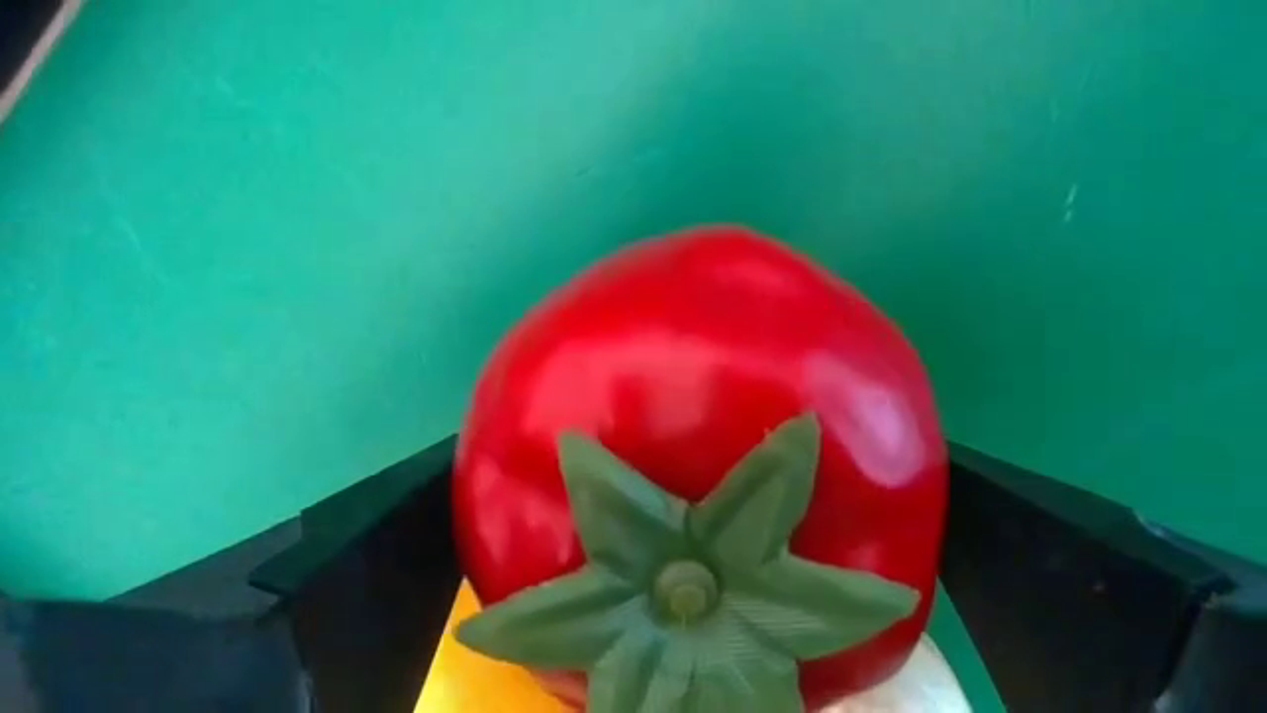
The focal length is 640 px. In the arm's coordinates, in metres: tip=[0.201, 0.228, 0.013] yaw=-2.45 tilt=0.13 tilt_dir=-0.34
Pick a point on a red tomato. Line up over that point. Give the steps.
Red tomato: at (691, 456)
Going straight down, the gripper lands at: (698, 475)
Error right in the image ≈ -0.002 m
Error up in the image ≈ 0.018 m
Image right, in the arm's axes = (cos(yaw), sin(yaw)) = (cos(-2.45), sin(-2.45)) = (-0.770, -0.638)
Image up, in the arm's axes = (-sin(yaw), cos(yaw)) = (0.638, -0.770)
Move = error right × image right + error up × image up = -0.002 × (-0.770, -0.638) + 0.018 × (0.638, -0.770) = (0.013, -0.013) m
New position = tip + move = (0.201, 0.228) + (0.013, -0.013) = (0.214, 0.215) m
Distance to move = √(0.013² + (-0.013)²) = 0.018 m
Already lined up (within 0.02 m)? 0.018 < 0.02, so yes
